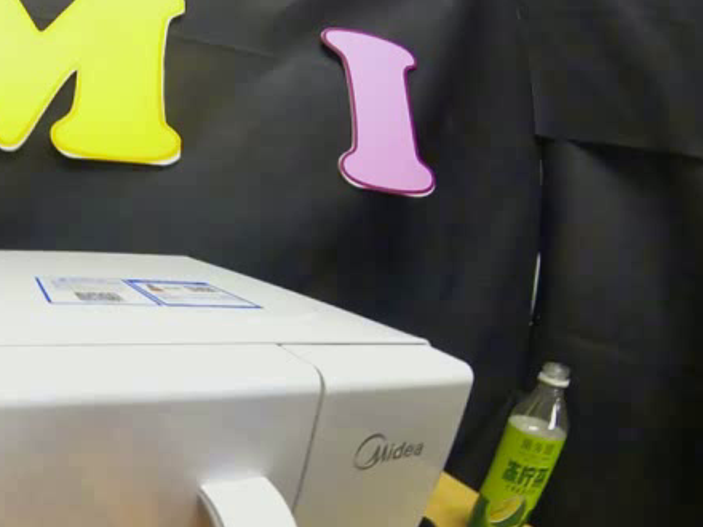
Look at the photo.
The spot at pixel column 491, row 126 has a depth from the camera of 82.6 centimeters.
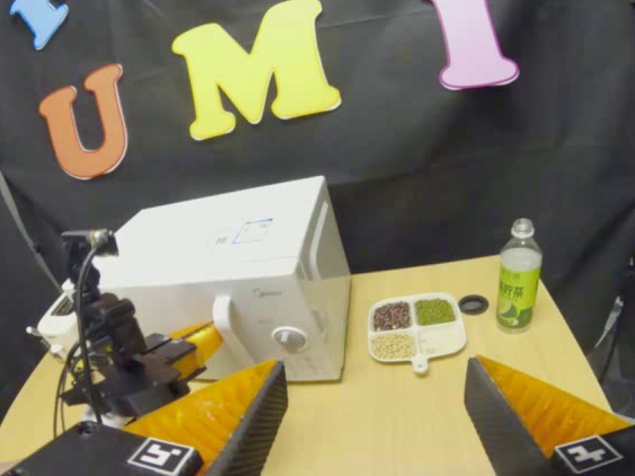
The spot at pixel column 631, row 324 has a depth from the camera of 79.4 centimeters.
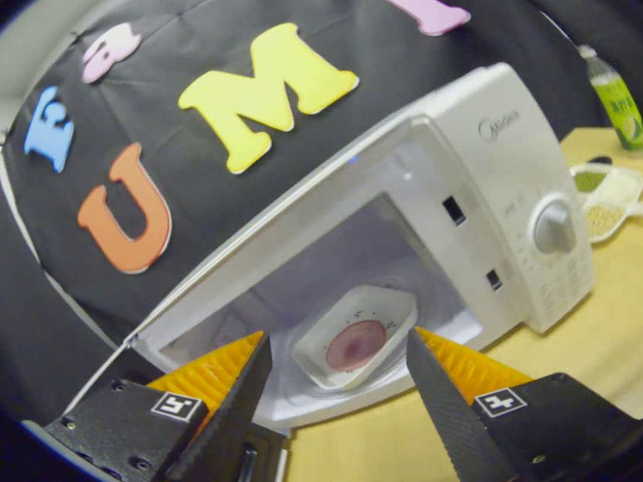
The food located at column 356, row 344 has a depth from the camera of 31.6 centimeters.
